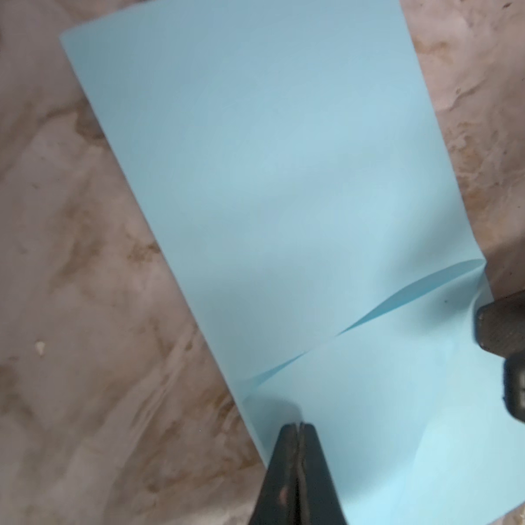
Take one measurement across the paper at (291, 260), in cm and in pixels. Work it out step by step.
Real span ≈ 9.8 cm
Opposite edges: (191, 309), (455, 181)
Span in the image = √((455 − 191)² + (309 − 181)²) = 293 px
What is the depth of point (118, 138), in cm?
8.3
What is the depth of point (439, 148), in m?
0.102
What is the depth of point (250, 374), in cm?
9.5
